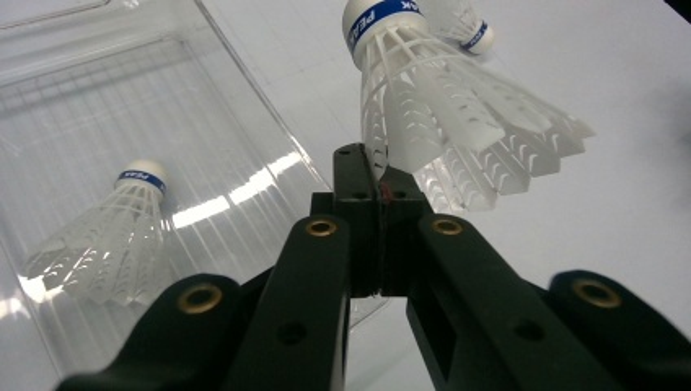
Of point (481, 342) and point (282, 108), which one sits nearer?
point (481, 342)

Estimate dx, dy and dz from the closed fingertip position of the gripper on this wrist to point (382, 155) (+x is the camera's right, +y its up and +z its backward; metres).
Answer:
(0.006, 0.008, -0.001)

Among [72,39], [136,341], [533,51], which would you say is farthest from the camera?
[533,51]

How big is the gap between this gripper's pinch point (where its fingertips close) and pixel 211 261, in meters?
0.148

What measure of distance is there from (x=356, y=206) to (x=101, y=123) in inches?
9.05

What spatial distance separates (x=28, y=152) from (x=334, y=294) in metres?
0.258

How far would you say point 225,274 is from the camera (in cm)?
21.6

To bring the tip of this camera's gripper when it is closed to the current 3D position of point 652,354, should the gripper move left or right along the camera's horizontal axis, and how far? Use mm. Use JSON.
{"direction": "right", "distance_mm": 39}

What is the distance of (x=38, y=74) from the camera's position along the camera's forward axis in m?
0.241

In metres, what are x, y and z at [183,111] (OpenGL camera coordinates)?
(-0.117, 0.061, -0.253)

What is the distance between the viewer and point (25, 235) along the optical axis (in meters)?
0.203

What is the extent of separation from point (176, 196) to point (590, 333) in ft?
0.751

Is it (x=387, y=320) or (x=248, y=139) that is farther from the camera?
(x=248, y=139)

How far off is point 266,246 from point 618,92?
378mm

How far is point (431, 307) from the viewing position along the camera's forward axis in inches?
3.03

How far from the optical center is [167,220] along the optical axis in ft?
0.726

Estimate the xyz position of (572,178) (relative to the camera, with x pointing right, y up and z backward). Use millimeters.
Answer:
(195, 15, -302)

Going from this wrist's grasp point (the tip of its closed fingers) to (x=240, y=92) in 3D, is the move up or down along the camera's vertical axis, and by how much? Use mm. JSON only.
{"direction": "up", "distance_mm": 75}

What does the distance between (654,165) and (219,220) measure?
38.4 centimetres

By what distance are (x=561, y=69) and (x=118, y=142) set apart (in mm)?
398

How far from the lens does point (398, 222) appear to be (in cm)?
8.8

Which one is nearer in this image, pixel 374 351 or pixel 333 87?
pixel 374 351

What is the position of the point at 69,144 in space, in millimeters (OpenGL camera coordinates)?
(-180, 34, -228)

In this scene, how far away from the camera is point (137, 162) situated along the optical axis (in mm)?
204

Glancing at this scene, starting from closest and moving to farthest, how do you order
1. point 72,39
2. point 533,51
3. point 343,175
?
point 343,175 < point 72,39 < point 533,51

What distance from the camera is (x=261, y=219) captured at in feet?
0.769

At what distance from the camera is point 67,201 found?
8.44 inches
